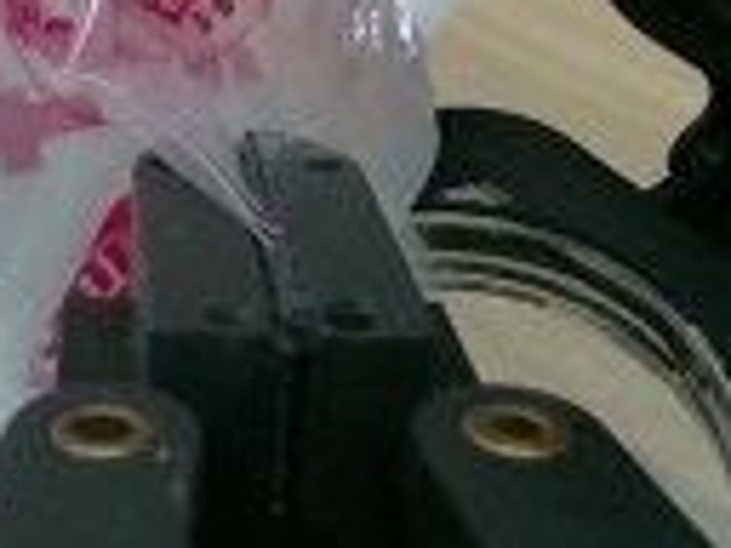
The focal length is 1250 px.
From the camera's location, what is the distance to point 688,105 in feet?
0.863

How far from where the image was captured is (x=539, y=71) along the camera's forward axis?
27.3 centimetres

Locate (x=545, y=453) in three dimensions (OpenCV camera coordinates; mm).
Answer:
(10, 10, 75)

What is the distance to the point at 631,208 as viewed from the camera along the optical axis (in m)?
0.138

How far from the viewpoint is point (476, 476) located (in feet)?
0.235

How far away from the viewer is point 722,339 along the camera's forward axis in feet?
0.416

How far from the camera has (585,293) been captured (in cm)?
13.6

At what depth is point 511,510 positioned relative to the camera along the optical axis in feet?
0.226

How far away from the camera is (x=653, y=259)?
0.133 metres

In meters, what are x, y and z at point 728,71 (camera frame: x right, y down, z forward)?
(0.037, -0.022, 0.137)
